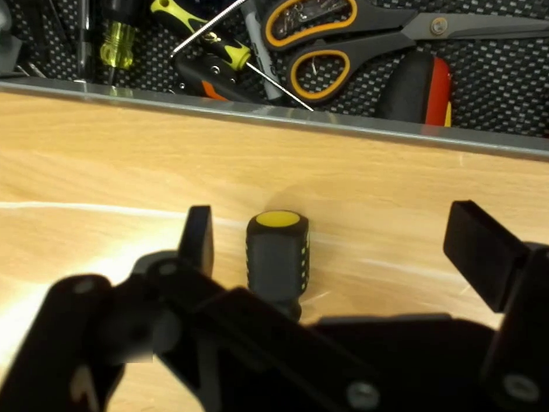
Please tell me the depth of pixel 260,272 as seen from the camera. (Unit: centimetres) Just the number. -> 20.3
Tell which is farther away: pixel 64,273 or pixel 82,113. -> pixel 64,273
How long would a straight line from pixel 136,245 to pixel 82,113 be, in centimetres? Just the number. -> 7.9
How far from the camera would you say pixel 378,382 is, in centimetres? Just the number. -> 7.2
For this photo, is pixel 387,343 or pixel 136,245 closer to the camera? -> pixel 387,343
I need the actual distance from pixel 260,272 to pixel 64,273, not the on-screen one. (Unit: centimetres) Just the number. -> 14.3
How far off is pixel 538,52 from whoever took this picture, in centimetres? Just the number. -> 28.1
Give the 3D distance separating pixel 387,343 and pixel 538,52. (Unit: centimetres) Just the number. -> 27.8
